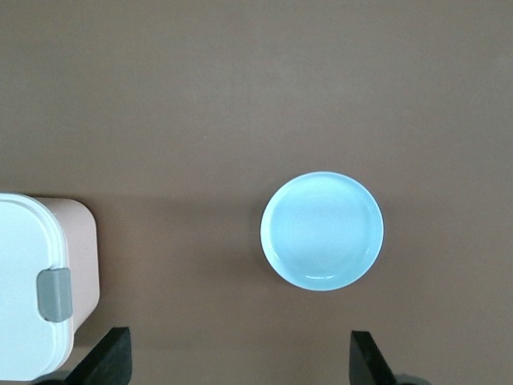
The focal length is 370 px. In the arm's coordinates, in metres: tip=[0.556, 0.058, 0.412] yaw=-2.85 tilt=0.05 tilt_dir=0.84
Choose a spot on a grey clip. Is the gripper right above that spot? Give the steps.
Grey clip: pixel (55, 294)
Going straight down, the gripper lands at: (270, 204)
Offset right in the picture ≈ -0.253 m
Offset up in the picture ≈ -0.084 m
Picture right, in the arm's axes = (cos(yaw), sin(yaw)) = (cos(-2.85), sin(-2.85)) = (-0.958, -0.287)
Picture up, in the arm's axes = (-sin(yaw), cos(yaw)) = (0.287, -0.958)
Move = offset right × picture right + offset up × picture up = -0.253 × (-0.958, -0.287) + (-0.084) × (0.287, -0.958) = (0.218, 0.153) m
Goal = tip + move = (0.556, 0.058) + (0.218, 0.153) = (0.774, 0.211) m
Distance to move = √(0.218² + 0.153²) = 0.266 m
Lined up (within 0.02 m)? 0.266 ≥ 0.02, so no
